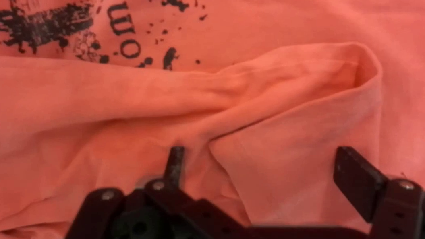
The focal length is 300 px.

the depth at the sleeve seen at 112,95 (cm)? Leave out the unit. 14.8
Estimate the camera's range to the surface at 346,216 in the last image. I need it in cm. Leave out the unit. 16.9
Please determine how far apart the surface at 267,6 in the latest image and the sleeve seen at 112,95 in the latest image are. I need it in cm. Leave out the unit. 8.9
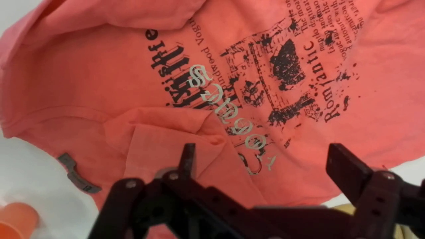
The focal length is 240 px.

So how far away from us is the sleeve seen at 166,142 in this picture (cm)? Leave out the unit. 29.4
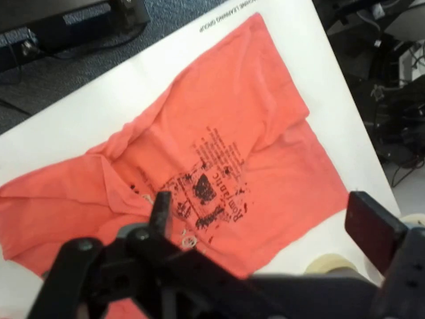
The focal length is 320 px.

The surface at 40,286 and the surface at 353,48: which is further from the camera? surface at 353,48
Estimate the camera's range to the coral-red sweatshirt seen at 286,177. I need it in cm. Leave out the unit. 59.5
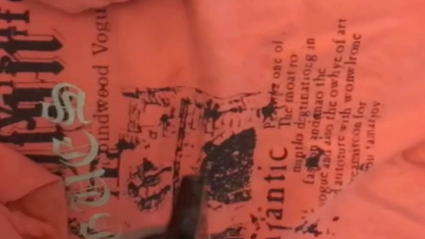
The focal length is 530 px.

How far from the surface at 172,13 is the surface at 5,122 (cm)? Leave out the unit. 11.0
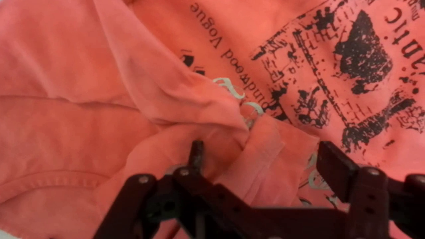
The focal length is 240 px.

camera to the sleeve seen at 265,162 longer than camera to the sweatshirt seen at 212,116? yes
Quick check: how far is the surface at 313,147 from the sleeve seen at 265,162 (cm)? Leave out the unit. 4.1
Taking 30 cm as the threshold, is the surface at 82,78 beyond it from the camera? no
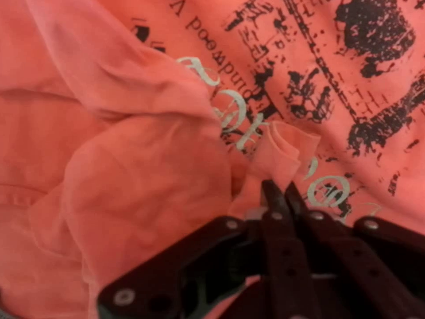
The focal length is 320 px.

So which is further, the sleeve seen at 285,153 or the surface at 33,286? surface at 33,286
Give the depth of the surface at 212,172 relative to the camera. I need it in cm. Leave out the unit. 18.2
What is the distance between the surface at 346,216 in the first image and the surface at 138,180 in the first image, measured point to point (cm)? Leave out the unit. 11.8
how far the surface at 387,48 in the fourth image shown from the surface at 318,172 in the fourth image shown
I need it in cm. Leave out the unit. 8.3
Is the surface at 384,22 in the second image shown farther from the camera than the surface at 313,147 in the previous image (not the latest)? yes
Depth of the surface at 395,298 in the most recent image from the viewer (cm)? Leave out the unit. 7.5
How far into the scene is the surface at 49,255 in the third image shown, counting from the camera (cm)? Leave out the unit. 49.7
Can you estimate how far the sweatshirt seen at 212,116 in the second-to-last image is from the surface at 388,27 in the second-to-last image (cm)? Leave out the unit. 13.2
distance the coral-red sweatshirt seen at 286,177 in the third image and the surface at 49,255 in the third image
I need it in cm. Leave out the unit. 42.0
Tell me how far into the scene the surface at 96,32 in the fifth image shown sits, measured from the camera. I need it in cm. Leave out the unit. 14.9
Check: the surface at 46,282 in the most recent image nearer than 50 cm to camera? yes
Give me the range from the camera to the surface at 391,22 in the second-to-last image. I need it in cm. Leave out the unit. 16.2
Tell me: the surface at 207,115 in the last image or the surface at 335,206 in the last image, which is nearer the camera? surface at 207,115 in the last image
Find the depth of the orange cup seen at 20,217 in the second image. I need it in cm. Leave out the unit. 30.5
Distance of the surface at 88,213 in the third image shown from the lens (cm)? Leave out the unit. 50.3
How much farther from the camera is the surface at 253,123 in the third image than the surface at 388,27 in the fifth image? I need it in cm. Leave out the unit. 39.1
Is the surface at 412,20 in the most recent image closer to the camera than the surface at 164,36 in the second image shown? yes
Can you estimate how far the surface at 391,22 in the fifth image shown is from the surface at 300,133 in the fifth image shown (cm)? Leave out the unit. 9.4
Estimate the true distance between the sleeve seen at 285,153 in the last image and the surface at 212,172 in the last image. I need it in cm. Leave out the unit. 4.2
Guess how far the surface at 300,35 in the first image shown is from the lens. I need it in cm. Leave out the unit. 14.9
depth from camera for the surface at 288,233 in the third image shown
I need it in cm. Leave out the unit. 62.0
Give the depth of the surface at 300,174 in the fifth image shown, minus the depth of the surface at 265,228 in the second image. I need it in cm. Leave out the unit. 12.1
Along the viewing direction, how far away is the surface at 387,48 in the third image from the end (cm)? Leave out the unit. 29.2
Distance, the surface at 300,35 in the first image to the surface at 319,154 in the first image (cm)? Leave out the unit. 6.3
